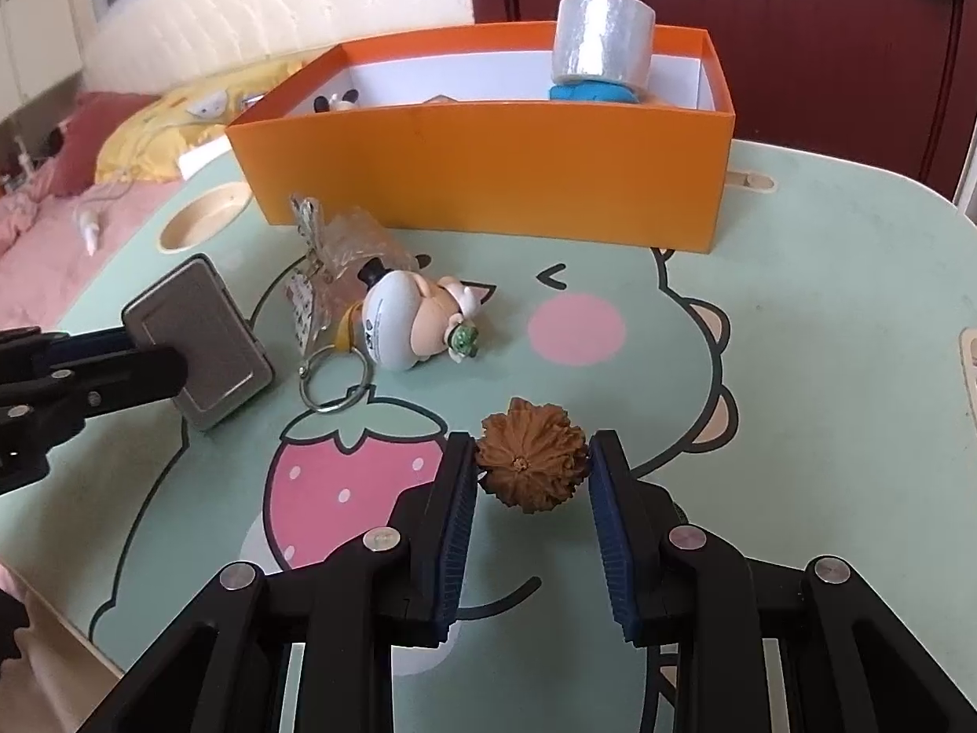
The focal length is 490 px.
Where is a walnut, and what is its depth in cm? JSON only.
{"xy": [532, 455], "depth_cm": 10.5}
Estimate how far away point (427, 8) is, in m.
0.68
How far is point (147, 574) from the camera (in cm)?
11.3
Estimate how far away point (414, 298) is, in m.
0.15
